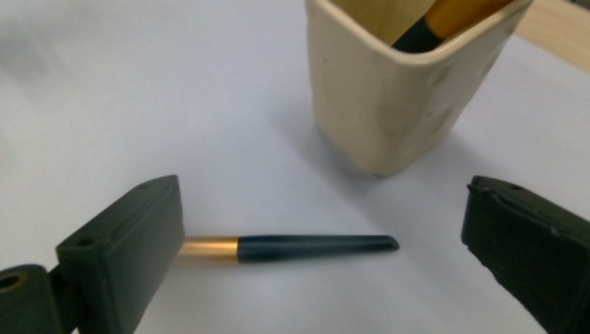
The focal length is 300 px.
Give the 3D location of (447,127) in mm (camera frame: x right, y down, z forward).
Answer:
(98, -25, 193)

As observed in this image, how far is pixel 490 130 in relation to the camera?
22.0 cm

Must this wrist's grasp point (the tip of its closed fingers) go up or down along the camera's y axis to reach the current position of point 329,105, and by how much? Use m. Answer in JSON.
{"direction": "up", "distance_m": 0.045}

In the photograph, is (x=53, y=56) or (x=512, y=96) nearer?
(x=512, y=96)

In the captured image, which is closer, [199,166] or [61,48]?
[199,166]

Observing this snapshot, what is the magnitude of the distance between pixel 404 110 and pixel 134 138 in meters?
0.212

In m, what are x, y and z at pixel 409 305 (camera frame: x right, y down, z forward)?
(0.066, 0.080, 0.173)

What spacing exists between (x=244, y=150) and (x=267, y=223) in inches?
2.40

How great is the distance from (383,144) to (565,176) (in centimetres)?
13.4

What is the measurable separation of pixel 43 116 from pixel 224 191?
193 mm

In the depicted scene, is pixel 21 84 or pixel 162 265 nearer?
pixel 162 265

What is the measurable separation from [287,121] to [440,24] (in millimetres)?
128

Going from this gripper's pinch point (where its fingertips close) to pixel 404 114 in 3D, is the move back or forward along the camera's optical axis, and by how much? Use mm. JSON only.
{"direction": "forward", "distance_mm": 31}

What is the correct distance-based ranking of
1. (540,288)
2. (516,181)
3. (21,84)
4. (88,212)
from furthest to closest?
(21,84)
(88,212)
(516,181)
(540,288)

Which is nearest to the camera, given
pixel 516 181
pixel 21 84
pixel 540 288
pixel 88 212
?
pixel 540 288

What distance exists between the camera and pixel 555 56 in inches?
9.67

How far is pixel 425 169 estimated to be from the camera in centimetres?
21.1

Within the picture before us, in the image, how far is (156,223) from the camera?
74 mm

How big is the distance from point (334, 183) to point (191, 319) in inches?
4.92

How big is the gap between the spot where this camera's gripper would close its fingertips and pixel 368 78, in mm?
57

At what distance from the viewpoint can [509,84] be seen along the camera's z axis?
237 mm

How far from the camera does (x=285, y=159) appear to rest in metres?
0.225

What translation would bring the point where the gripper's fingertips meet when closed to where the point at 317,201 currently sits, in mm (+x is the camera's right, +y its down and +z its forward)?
(7, 17, 95)

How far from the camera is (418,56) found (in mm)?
116

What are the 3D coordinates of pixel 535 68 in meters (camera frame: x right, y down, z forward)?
(0.193, -0.078, 0.241)

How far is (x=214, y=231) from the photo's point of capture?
205mm

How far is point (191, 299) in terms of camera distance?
7.33 inches
